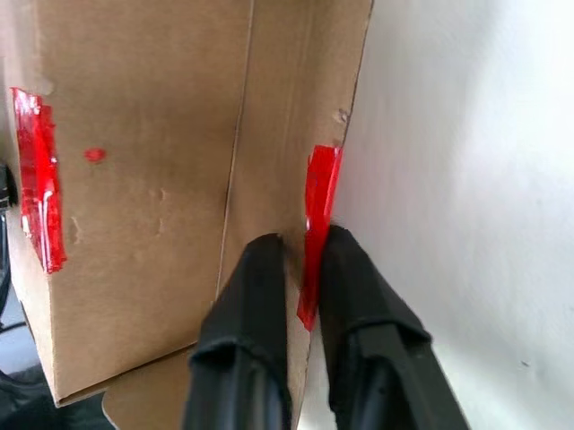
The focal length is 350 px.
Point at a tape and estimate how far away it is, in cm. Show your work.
Position in the image: (318, 210)
Edges: (299, 317), (327, 145)
Apparent span = sqrt((327 - 299)**2 + (317 - 145)**2) = 174 px
Actual span ~ 4.5 cm
Depth = focal length * actual span / apparent span = 350 * 4.5 / 174 = 9.1 cm
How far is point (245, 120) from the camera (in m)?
0.11
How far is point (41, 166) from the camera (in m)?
0.08
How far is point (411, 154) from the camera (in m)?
0.09
